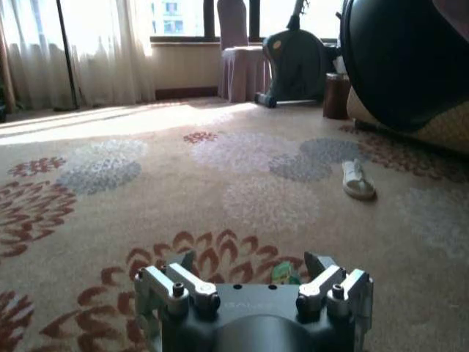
Q1. Which is the far one, the green wrapper or the white slipper? Format: JSON
A1. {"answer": "white slipper"}

Q2. Measure longest side of the white slipper. Use millimetres. A rough figure will do. Format: JSON
A2. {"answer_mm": 129}

